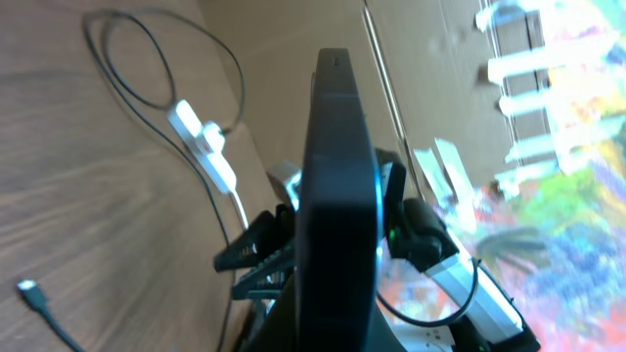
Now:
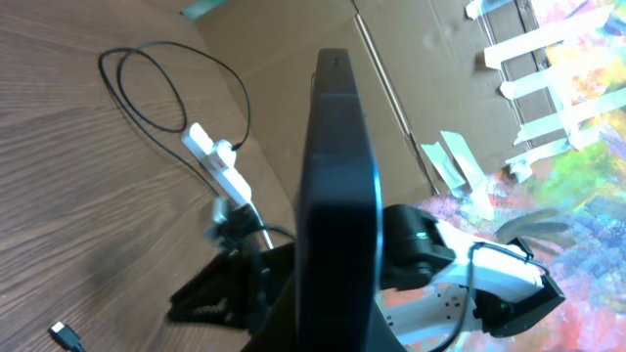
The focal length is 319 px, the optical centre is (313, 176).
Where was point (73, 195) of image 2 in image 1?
[37, 166]
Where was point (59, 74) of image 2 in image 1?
[34, 29]
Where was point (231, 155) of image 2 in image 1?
[219, 140]
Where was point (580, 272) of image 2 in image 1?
[551, 292]
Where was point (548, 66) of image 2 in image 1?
[548, 85]
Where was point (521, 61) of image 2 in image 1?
[523, 78]
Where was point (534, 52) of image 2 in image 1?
[537, 71]
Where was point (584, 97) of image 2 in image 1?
[579, 122]
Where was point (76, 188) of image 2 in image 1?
[42, 158]
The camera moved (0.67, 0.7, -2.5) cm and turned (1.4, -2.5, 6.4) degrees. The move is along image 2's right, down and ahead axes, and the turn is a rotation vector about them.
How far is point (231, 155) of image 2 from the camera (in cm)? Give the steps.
Same point in image 1: (219, 140)
Lens distortion: small
With the camera's turn undone = (219, 140) rotated by (-1.4, 2.5, -6.4) degrees = (231, 158)
Parallax in y = 158 - 155 = 3 px, too small to triangulate
Depth by eye: about 65.5 cm
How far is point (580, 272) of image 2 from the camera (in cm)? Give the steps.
Same point in image 1: (551, 292)
Lens distortion: small
With the camera's turn undone = (551, 292) rotated by (-1.4, 2.5, -6.4) degrees = (588, 276)
Parallax in x = 588 - 580 = 8 px, too small to triangulate
Depth by eye: about 105.5 cm
